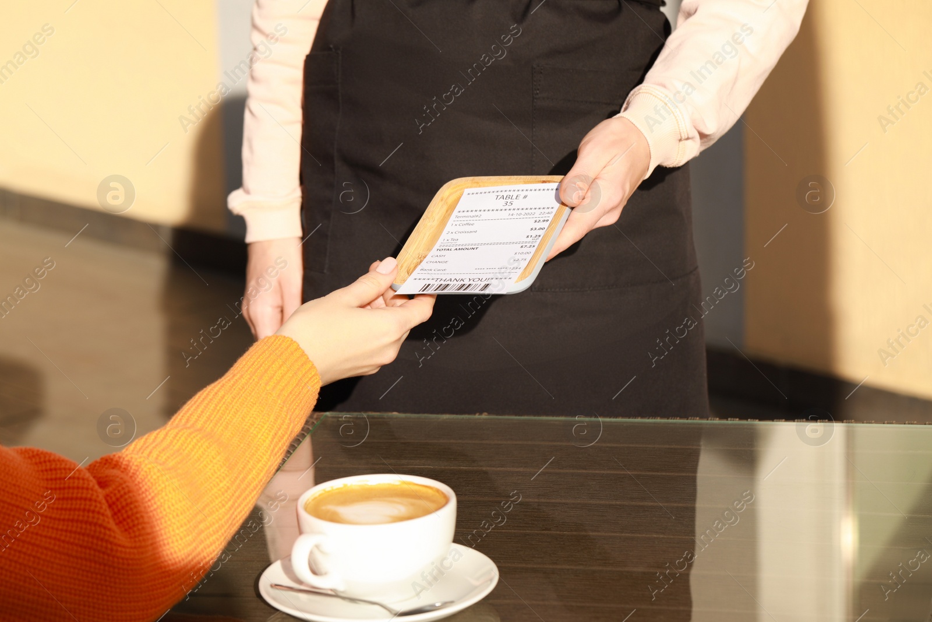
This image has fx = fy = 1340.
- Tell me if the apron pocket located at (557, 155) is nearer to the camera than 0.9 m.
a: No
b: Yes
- a: No
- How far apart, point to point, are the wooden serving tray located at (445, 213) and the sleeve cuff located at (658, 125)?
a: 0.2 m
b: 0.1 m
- a: 0.2 m
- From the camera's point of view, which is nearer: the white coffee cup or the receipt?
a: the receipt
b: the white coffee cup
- b: the white coffee cup
